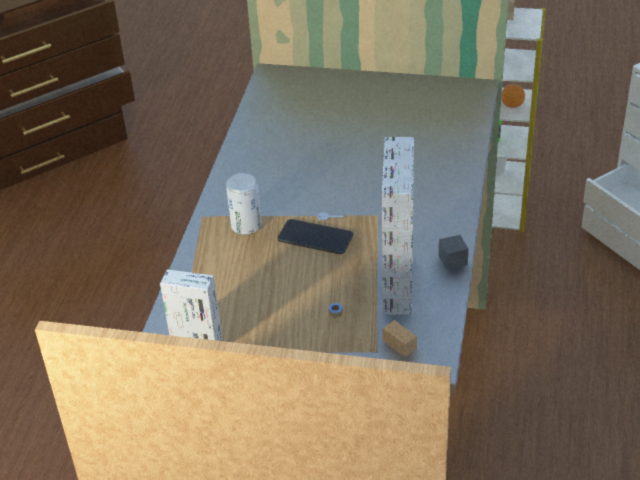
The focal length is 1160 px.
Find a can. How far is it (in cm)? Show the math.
Location: (244, 203)
Opposite edges: (240, 173), (246, 234)
Apparent size = sqrt((246 - 240)^2 + (234 - 173)^2) = 61 px
Real size: about 13.2 cm
Distance = focal length * real size / apparent size = 1160 * 13.2 / 61 = 251.0 cm
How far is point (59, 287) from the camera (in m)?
3.56
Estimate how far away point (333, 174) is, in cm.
262.6
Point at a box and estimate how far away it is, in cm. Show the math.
Location: (397, 224)
Opposite edges: (397, 137), (397, 313)
Apparent size = 313 - 137 = 176 px
Real size: about 34.7 cm
Distance = focal length * real size / apparent size = 1160 * 34.7 / 176 = 228.7 cm
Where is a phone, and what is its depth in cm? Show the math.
Location: (315, 236)
Opposite edges: (282, 229), (349, 243)
Apparent size = sqrt((349 - 282)^2 + (243 - 229)^2) = 68 px
Real size: about 15.1 cm
Distance = focal length * real size / apparent size = 1160 * 15.1 / 68 = 257.6 cm
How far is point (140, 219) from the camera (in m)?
3.80
